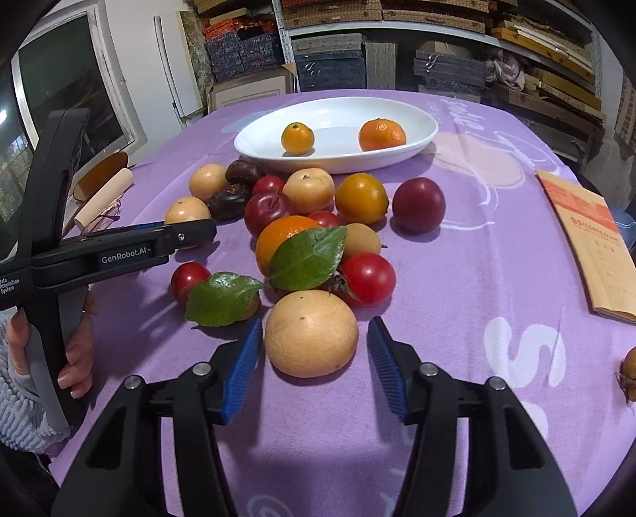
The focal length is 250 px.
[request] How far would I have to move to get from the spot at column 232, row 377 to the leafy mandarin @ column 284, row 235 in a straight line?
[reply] 78 mm
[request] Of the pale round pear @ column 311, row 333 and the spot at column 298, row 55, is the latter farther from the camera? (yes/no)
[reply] yes
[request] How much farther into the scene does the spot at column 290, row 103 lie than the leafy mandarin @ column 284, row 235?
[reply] 390 mm
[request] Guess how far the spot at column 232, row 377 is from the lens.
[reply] 74 mm
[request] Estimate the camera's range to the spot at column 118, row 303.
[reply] 171 mm
